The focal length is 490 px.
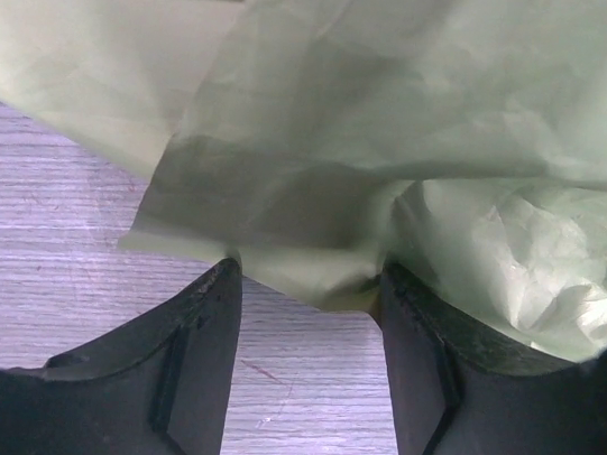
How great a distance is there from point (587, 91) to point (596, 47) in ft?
0.042

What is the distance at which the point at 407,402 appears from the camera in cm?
10.1

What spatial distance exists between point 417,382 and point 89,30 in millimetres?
124

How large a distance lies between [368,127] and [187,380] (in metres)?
0.088

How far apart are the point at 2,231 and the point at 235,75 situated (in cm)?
8.3

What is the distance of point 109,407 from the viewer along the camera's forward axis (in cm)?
5.6

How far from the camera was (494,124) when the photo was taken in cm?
14.5

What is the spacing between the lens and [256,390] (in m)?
0.163

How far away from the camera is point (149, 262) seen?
15.0 cm

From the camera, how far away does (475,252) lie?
0.144 metres

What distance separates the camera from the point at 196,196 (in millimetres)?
147

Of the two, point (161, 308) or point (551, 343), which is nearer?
point (161, 308)

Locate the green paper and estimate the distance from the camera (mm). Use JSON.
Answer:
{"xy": [469, 168], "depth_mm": 149}

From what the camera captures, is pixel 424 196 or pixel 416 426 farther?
pixel 424 196

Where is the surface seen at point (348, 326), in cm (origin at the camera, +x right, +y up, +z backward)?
(1.5, -3.2, -15.8)

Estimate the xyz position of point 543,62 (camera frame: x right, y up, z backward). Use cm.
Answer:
(7.1, 4.9, -14.0)

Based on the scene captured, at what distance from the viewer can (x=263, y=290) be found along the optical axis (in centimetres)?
15.4

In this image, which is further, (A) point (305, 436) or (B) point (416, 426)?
(A) point (305, 436)
